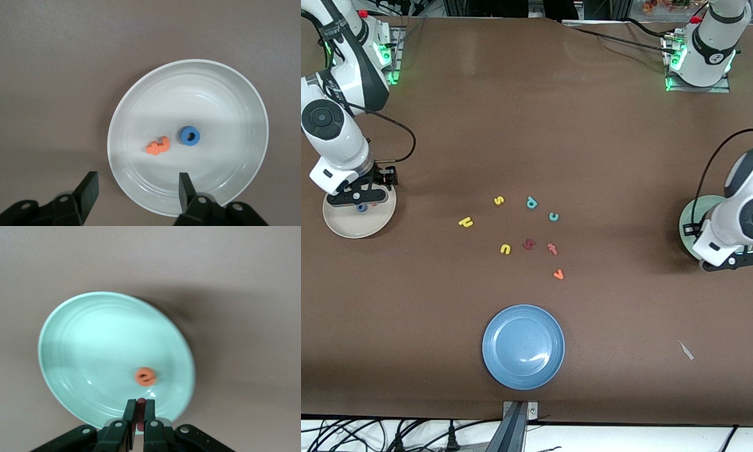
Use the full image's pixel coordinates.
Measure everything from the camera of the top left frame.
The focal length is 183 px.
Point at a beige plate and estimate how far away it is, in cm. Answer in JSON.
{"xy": [225, 99], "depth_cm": 22.7}
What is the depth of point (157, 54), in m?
0.22
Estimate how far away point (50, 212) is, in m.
0.11
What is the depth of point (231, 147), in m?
0.24
